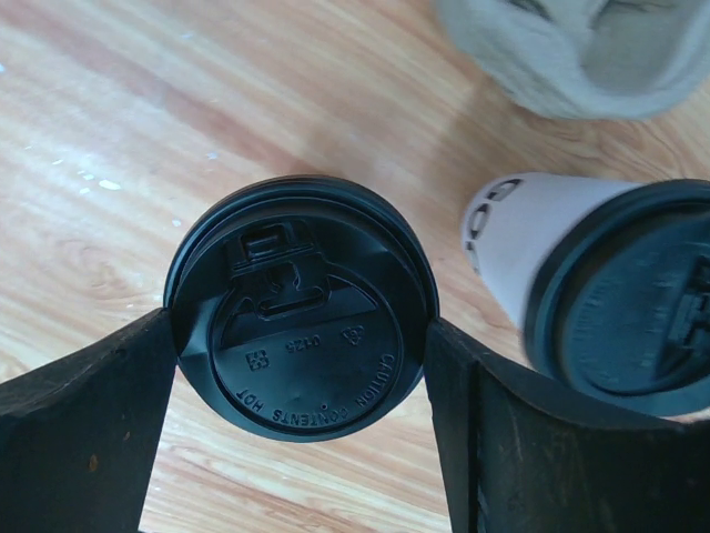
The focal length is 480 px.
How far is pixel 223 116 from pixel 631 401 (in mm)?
215

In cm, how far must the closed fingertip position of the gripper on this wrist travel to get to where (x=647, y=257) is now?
11.4

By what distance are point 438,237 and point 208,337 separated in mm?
170

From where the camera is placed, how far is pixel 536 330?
6.91 inches

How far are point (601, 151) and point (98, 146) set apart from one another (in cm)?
26.9

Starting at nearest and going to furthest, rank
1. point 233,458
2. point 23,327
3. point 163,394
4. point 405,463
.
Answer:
point 163,394 < point 23,327 < point 233,458 < point 405,463

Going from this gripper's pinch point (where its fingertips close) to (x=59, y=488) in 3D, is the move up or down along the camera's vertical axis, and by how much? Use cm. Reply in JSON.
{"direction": "down", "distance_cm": 2.1}

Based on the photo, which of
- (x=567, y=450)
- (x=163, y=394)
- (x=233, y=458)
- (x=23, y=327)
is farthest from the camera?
(x=233, y=458)

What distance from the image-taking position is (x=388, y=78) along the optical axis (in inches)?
9.48

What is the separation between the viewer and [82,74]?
21.5 centimetres

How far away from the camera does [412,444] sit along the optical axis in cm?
32.7

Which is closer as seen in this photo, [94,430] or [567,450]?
[567,450]

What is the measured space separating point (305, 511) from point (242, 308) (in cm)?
25.6

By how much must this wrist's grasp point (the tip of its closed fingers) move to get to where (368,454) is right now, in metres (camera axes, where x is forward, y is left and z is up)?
(0.175, -0.027, -0.110)

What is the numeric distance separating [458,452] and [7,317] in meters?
0.259

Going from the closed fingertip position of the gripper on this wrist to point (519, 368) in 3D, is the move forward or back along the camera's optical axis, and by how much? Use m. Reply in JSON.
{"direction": "back", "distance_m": 0.048}

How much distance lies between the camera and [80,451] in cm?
8.5

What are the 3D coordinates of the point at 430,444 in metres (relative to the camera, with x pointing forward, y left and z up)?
(0.329, -0.051, -0.121)

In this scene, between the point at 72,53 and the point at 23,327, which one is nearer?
the point at 72,53

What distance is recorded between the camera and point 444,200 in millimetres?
268

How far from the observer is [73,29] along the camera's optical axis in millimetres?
208

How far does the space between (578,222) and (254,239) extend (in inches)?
4.61

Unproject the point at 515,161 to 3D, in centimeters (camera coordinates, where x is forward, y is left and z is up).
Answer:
(26.8, -8.7, 5.8)

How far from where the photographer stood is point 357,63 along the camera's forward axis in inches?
9.28

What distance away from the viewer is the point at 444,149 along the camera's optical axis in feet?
0.848

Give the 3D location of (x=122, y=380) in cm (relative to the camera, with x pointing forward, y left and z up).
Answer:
(10.2, 5.2, -2.5)

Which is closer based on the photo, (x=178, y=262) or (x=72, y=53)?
(x=178, y=262)
